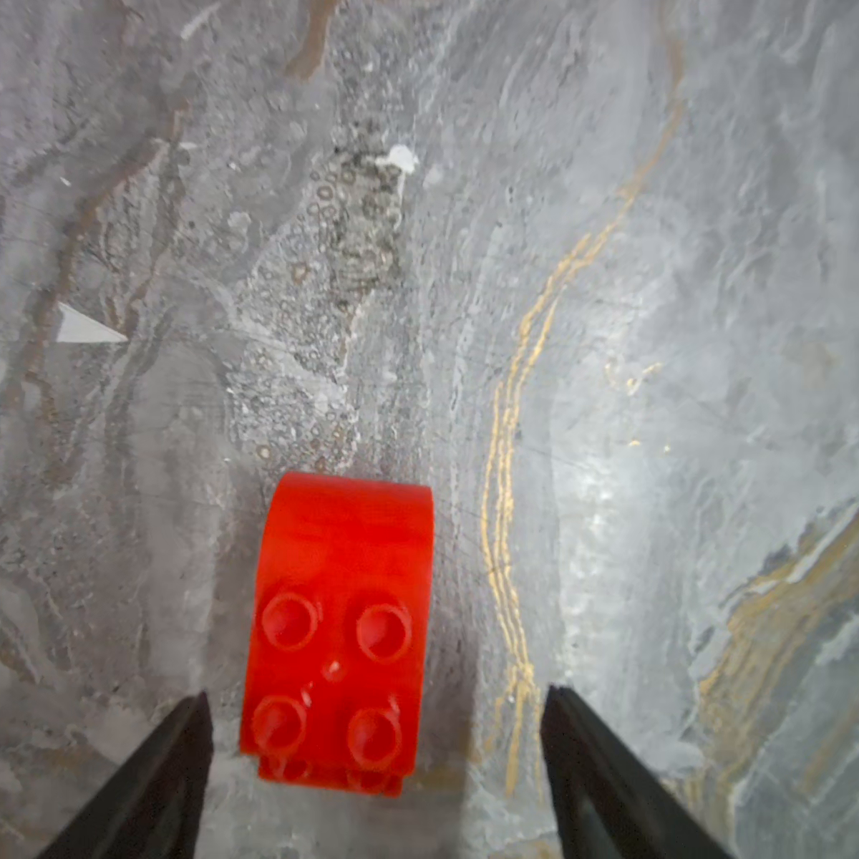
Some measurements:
Report the horizontal and vertical correction that brings the gripper in line with the lone brick located at (341, 631). In cm, please. Correction is 0.7 cm to the left and 2.1 cm up.
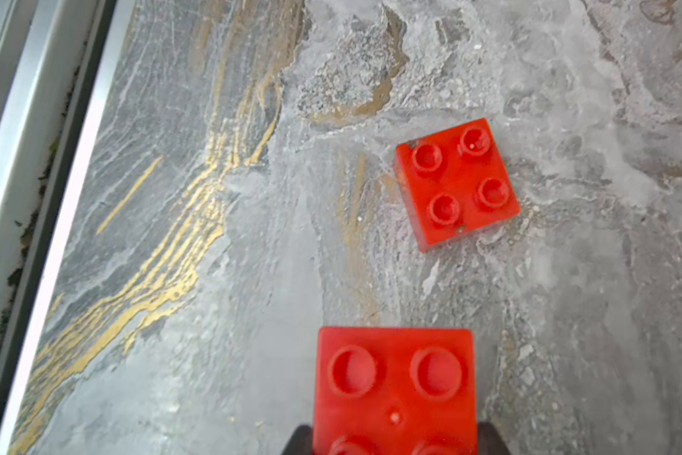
Report the horizontal and vertical correction that brings the gripper in line with the red four-stud lego brick located at (393, 426). In cm, please. Correction is 0.2 cm to the left and 1.5 cm up.
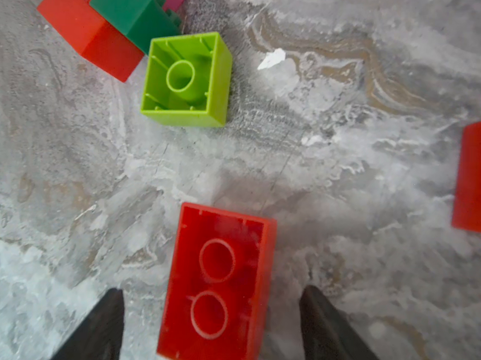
Report the horizontal and vertical correction that brings the gripper in line with the red brick located at (217, 295). In cm, please. Correction is 0.0 cm to the right and 0.3 cm up.
